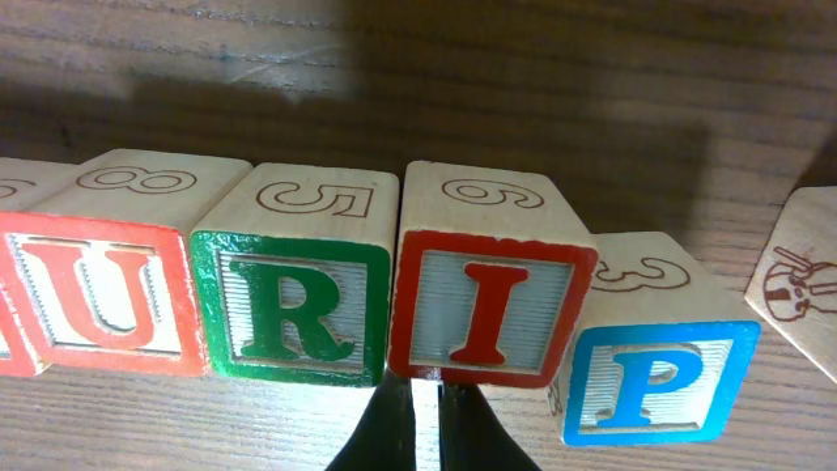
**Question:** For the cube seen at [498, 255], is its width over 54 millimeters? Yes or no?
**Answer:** No.

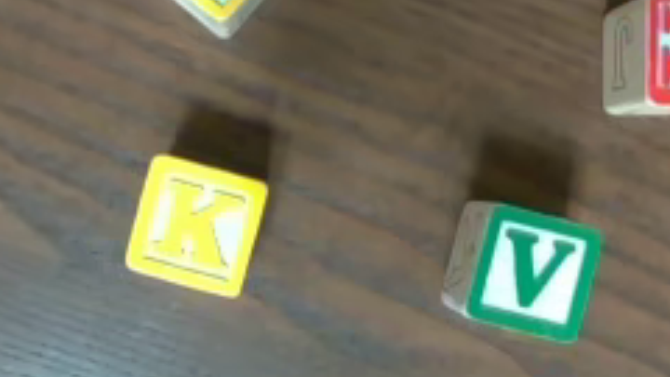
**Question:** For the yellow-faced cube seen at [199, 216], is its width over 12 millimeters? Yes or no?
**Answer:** Yes.

